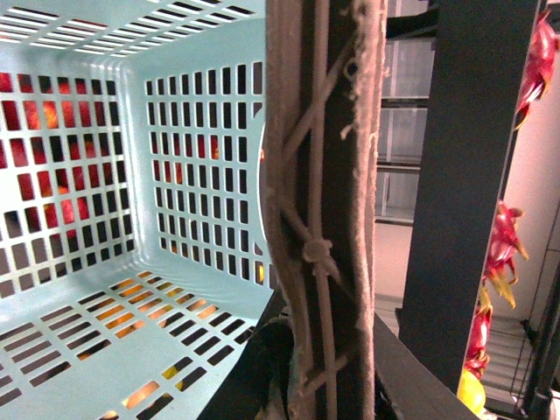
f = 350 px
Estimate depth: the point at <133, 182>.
Approx. 36.2 centimeters.
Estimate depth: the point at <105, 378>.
Approx. 25.1 centimeters.
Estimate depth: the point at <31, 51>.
Approx. 26.3 centimeters.
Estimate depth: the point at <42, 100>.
Approx. 28.0 centimeters.
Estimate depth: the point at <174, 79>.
Approx. 32.7 centimeters.
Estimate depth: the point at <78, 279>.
Approx. 33.1 centimeters.
